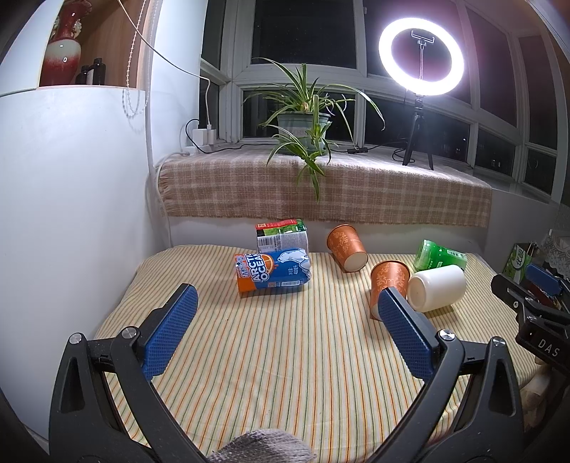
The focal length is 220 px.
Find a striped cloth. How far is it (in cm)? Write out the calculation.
Location: (374, 188)
Endpoints: (324, 221), (326, 157)
Apparent span = √((326 − 324)² + (221 − 157)²) = 64 px
Actual span ≈ 14.1 cm
Distance = focal length × actual span ÷ apparent span = 220 × 14.1 ÷ 64 = 48.5 cm
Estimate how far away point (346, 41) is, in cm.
85.6
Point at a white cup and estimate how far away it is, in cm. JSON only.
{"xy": [434, 288], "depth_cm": 27.0}
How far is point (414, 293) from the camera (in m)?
0.30
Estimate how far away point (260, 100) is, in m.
1.07
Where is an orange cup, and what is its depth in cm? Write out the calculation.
Location: (343, 240)
Endpoints: (335, 257), (359, 239)
Apparent span = √((359 − 335)² + (257 − 239)²) = 30 px
Actual span ≈ 5.9 cm
Distance = focal length × actual span ÷ apparent span = 220 × 5.9 ÷ 30 = 43.3 cm
